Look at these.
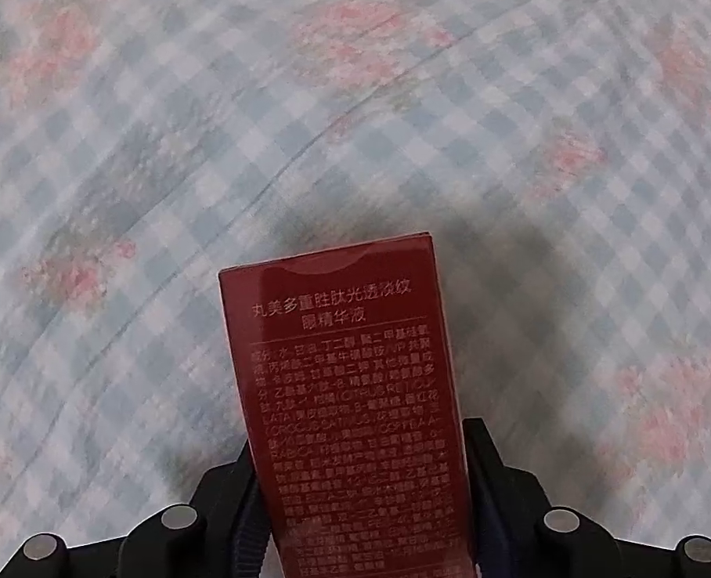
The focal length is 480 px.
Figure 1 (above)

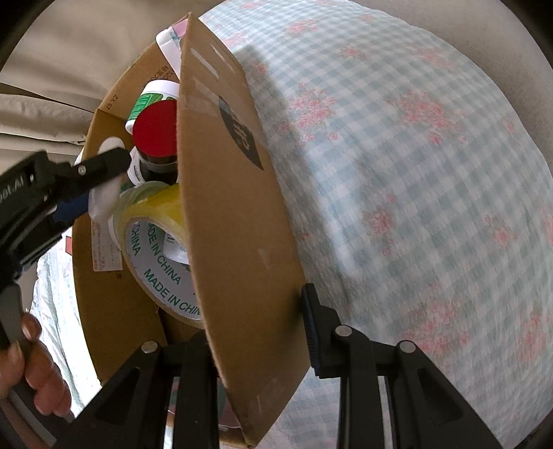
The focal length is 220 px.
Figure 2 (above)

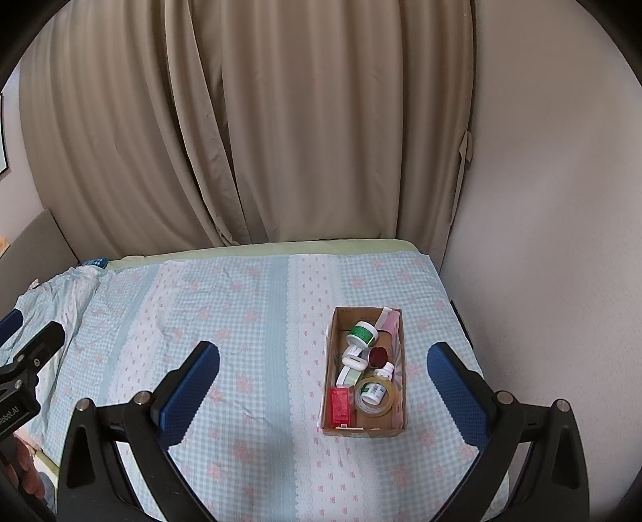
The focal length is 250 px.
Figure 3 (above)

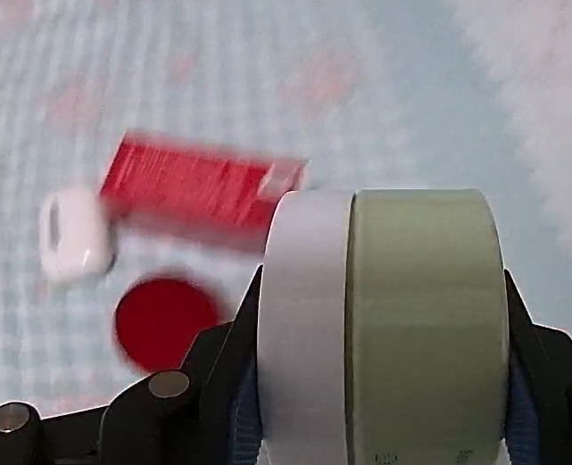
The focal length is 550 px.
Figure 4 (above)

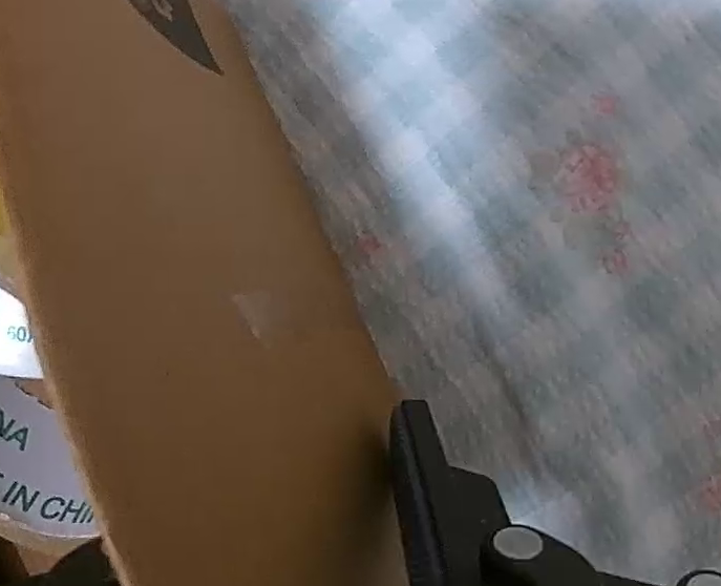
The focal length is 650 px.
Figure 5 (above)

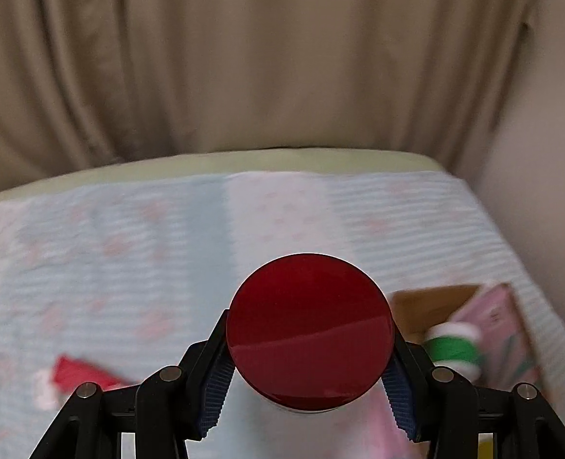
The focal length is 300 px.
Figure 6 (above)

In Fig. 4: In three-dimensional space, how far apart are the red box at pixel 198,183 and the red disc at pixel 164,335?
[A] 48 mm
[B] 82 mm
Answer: [B] 82 mm
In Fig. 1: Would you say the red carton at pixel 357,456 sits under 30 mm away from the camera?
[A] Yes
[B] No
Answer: [B] No
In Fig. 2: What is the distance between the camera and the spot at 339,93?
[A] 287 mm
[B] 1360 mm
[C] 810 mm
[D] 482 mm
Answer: [A] 287 mm
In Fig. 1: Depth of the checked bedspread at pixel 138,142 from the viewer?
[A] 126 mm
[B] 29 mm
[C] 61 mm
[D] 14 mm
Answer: [A] 126 mm
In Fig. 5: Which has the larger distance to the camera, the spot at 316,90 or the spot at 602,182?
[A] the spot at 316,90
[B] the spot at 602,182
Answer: [A] the spot at 316,90
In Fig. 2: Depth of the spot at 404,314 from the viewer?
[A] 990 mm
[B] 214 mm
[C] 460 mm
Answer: [B] 214 mm
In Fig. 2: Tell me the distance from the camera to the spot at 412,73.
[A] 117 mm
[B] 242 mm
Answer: [B] 242 mm
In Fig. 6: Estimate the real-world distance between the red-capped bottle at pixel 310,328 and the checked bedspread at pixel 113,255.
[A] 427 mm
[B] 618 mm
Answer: [A] 427 mm
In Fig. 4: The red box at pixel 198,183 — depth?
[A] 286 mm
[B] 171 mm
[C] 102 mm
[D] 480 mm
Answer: [A] 286 mm
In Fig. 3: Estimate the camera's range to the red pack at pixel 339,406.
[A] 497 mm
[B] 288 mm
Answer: [A] 497 mm
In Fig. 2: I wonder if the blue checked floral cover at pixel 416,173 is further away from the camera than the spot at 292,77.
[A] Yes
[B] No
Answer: [B] No
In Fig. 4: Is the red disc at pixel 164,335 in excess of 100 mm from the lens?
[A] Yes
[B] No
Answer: [A] Yes
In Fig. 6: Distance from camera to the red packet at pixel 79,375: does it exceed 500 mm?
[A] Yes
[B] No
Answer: [B] No
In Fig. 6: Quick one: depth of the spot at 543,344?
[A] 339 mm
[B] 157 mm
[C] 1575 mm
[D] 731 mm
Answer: [A] 339 mm
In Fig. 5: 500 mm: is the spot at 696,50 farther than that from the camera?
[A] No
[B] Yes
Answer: [A] No
